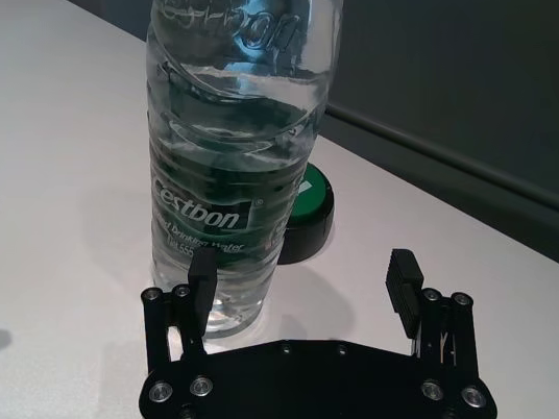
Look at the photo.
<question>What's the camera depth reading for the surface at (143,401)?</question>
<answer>9.9 cm</answer>
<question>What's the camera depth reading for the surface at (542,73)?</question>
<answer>45.9 cm</answer>
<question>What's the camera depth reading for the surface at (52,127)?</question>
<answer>33.6 cm</answer>
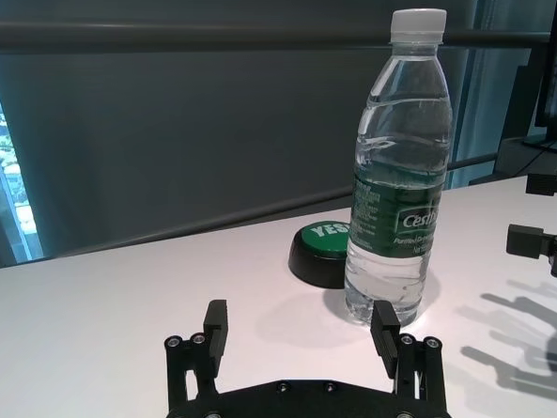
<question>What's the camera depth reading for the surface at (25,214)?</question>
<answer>75.5 cm</answer>
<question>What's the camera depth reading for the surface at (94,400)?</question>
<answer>23.8 cm</answer>
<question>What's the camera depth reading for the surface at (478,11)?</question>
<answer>117.2 cm</answer>
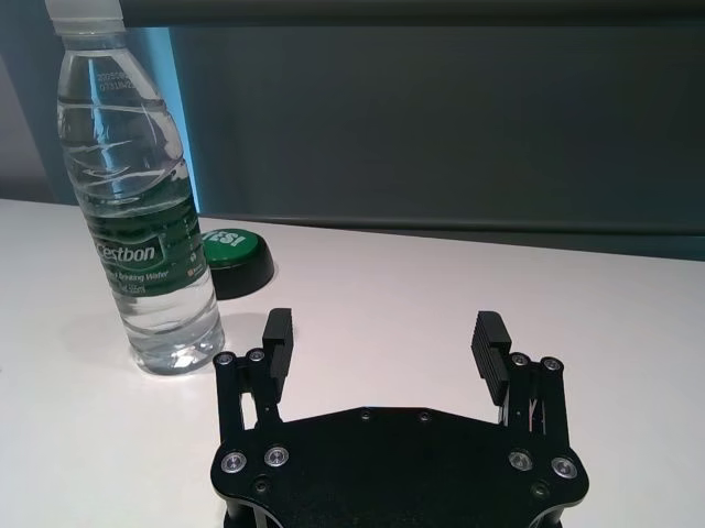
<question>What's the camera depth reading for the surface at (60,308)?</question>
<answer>40.6 cm</answer>
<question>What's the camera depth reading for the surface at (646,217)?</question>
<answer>60.1 cm</answer>
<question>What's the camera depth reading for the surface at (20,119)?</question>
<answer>58.5 cm</answer>
